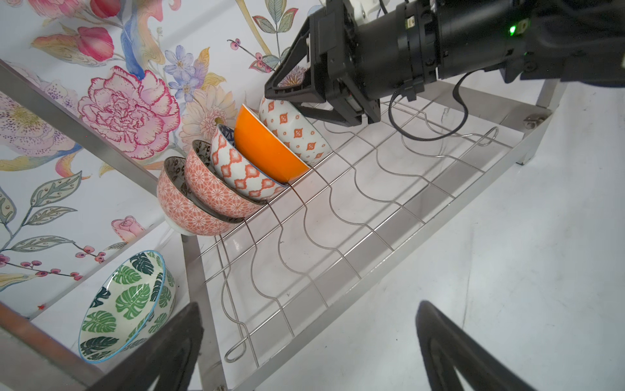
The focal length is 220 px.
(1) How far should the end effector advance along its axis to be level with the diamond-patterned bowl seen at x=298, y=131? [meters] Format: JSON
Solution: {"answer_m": 0.184}
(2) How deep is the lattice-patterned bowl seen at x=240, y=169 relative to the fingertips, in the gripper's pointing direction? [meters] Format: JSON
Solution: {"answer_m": 0.159}
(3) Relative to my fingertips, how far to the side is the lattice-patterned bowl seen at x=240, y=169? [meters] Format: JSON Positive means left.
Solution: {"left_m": 0.075}
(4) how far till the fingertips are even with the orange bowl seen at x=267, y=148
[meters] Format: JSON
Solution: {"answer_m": 0.171}
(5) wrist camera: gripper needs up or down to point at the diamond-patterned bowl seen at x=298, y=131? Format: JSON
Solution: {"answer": "up"}
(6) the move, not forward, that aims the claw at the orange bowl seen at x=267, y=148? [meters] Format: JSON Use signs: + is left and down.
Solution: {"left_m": 0.046, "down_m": -0.018}
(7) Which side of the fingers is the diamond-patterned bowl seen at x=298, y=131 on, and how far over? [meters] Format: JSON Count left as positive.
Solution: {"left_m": 0.013}
